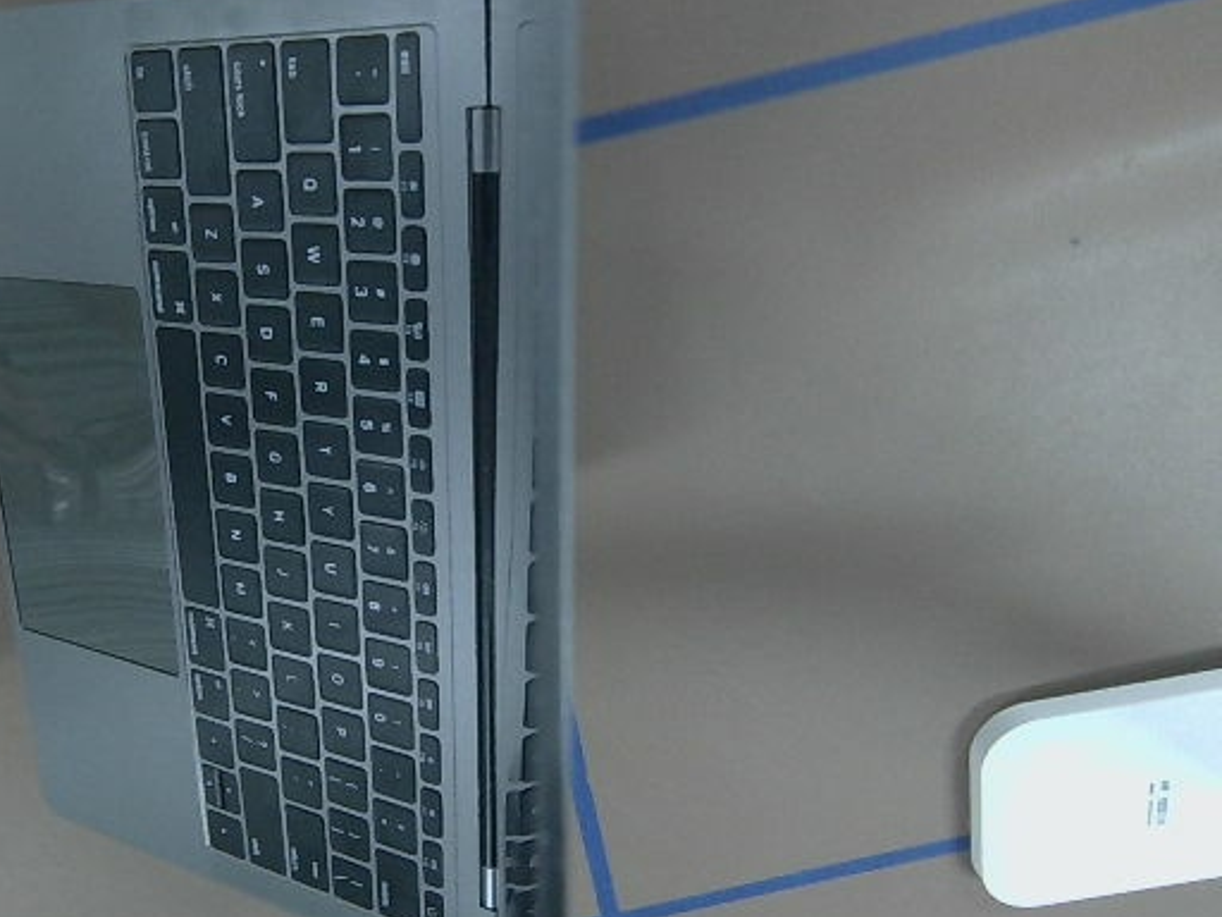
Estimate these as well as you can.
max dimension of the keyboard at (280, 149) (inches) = 10.5
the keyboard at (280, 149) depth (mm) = 293
